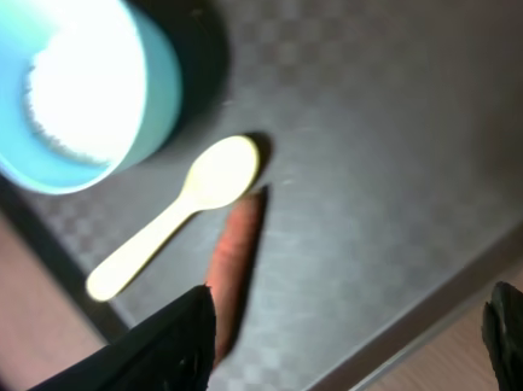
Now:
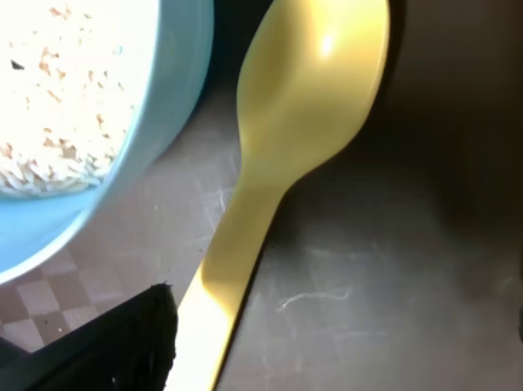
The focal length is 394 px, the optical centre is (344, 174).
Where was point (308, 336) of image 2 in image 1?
[177, 264]
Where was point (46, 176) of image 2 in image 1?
[90, 157]
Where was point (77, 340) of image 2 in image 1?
on the gripper
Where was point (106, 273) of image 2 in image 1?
[100, 206]
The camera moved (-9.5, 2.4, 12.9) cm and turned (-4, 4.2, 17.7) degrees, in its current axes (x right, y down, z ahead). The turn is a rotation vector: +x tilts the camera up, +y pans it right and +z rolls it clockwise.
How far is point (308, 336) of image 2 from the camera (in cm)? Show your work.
Match in image 1: (177, 264)
Lens distortion: small
With the camera's turn undone = (177, 264) rotated by (4, -4.2, -17.7) degrees = (178, 290)
Parallax in x = 178 − 308 = -130 px
Pixels from centre = 178 − 344 = -166 px
Depth = (focal length × move right − pixels from centre × move ahead) / parallax = (394 × (-9.5) − (-166) × 12.9) / (-130) = (-3743 − (-2141.4)) / (-130) = -1601.6 / (-130) = 12.3 cm
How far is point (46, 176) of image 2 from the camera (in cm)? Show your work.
Match in image 1: (90, 157)
Lens distortion: small
With the camera's turn undone = (90, 157) rotated by (4, -4.2, -17.7) degrees = (51, 215)
Parallax in y = 215 − 176 = 39 px
Pixels from centre = 215 − 174 = 41 px
Depth = (focal length × move down − pixels from centre × move ahead) / parallax = (394 × 2.4 − 41 × 12.9) / 39 = (945.6 − 528.9) / 39 = 416.7 / 39 = 10.7 cm
